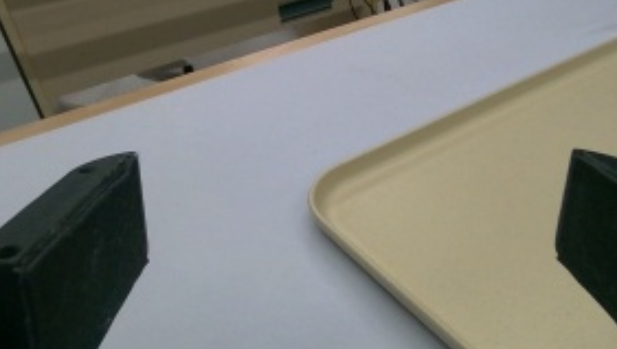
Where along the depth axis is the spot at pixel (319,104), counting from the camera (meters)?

0.380 meters

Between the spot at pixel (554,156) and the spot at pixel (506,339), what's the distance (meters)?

0.134 meters

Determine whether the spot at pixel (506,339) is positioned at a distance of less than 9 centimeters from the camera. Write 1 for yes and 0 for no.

0

